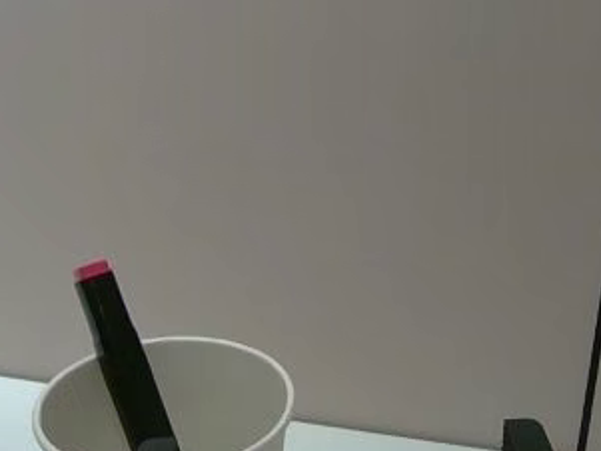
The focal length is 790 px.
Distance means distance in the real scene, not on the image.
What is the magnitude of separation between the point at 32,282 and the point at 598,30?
340 mm

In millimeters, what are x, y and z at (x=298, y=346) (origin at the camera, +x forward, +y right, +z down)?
(441, -1, 68)

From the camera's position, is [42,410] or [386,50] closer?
[42,410]

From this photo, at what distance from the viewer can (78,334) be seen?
47.8cm

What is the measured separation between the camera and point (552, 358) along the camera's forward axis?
1.325 ft

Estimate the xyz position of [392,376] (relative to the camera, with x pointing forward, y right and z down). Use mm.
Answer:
(433, 51, 83)

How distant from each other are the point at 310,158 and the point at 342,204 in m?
0.029

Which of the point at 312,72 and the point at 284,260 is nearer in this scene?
the point at 312,72

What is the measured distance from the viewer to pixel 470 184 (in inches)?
15.04

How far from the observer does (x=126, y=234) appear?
444 mm

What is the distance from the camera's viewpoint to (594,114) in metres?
0.355

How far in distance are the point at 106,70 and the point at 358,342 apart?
197 mm

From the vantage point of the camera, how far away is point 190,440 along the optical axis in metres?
0.314

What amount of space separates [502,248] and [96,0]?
238 millimetres

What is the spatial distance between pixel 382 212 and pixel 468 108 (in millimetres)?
69

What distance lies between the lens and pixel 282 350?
445mm

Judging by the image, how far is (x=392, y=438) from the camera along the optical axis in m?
0.426

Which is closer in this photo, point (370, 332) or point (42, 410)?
point (42, 410)

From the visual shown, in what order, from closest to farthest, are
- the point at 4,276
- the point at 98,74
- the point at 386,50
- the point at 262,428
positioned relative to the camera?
the point at 262,428
the point at 386,50
the point at 98,74
the point at 4,276

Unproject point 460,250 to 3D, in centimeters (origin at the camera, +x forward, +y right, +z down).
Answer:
(39.6, 8.1, 1.3)

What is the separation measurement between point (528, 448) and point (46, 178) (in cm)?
35.5

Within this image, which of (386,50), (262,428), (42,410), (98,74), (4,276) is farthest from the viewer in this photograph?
(4,276)

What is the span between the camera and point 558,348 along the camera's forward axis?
1.316 feet
